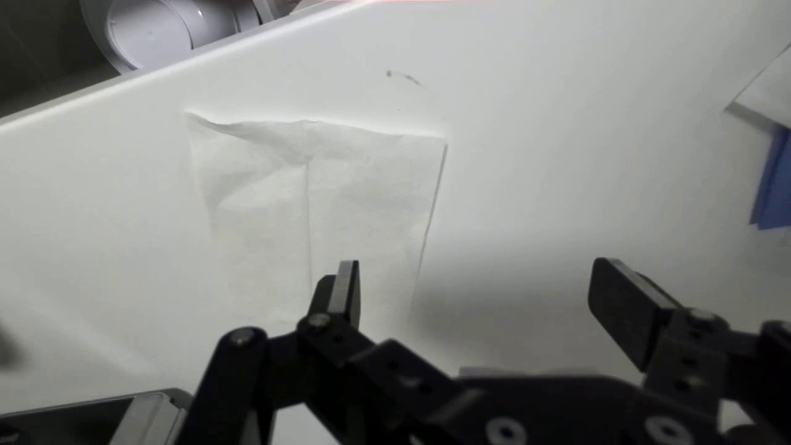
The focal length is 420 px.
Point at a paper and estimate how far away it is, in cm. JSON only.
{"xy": [317, 189], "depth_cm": 28.0}
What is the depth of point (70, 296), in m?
0.356
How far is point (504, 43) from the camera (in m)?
0.221
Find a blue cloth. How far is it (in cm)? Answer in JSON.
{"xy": [773, 201], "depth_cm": 27.4}
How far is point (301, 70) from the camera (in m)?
0.231
